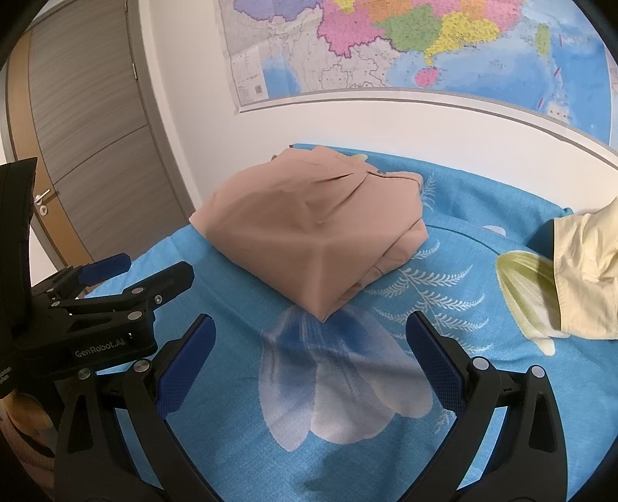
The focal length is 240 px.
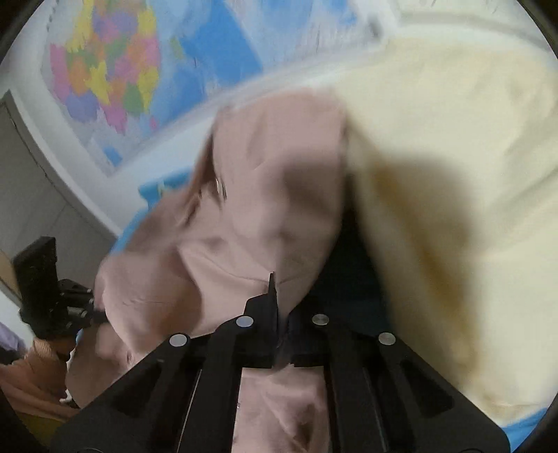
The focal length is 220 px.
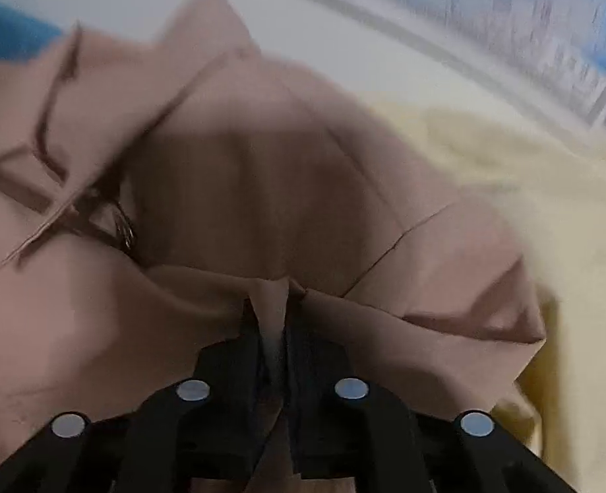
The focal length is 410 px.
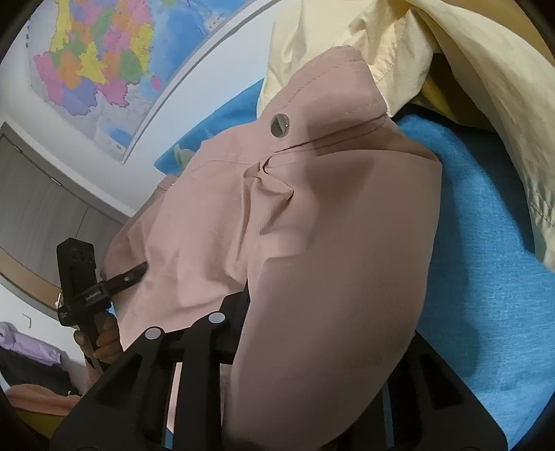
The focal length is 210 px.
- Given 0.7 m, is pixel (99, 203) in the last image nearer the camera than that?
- no
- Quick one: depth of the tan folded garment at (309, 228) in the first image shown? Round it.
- approximately 0.26 m
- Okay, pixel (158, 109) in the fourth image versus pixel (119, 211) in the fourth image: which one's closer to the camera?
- pixel (158, 109) in the fourth image
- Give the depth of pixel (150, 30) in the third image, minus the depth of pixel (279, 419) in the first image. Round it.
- 0.08 m
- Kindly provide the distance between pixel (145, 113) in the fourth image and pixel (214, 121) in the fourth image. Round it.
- approximately 0.21 m
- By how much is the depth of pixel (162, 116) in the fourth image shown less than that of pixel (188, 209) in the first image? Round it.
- 0.77 m
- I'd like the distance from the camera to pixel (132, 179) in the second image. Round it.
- approximately 0.57 m
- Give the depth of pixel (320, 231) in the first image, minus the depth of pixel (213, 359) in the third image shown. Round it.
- 0.14 m
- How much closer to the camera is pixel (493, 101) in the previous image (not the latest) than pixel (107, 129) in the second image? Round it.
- 0.22 m
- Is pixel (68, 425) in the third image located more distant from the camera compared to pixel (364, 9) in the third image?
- no
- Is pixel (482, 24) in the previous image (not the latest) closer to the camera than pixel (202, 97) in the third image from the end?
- yes
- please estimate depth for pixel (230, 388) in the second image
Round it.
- approximately 0.05 m
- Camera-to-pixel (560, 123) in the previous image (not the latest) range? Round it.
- approximately 0.17 m
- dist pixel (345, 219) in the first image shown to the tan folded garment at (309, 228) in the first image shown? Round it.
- approximately 0.04 m
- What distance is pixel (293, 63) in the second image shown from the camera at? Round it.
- approximately 0.20 m
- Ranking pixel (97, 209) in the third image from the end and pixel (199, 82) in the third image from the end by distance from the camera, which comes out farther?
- pixel (97, 209) in the third image from the end
